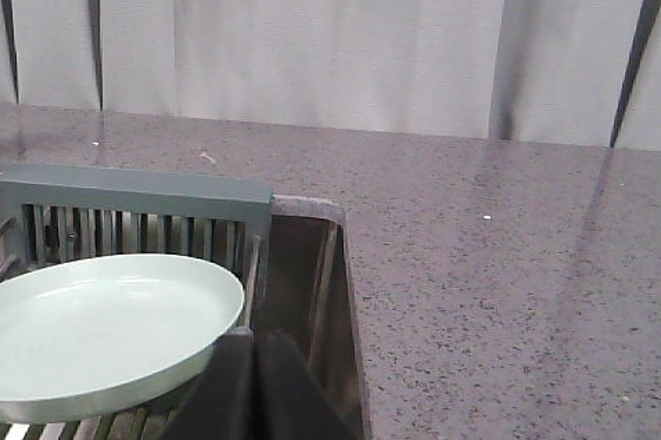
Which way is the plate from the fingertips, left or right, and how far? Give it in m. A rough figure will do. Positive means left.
0.10
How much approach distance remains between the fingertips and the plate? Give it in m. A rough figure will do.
0.26
